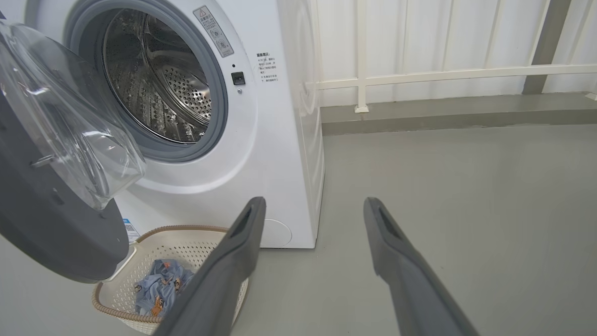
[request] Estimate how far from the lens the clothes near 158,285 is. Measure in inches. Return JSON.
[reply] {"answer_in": 21.7}
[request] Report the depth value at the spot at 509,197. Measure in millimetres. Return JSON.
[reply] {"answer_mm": 701}
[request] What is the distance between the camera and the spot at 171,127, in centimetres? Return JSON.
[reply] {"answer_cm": 65.2}
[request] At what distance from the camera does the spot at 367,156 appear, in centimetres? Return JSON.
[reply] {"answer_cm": 101.4}
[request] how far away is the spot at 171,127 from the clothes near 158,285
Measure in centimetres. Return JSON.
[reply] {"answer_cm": 37.7}
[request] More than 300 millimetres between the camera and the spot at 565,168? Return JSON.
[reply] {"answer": true}
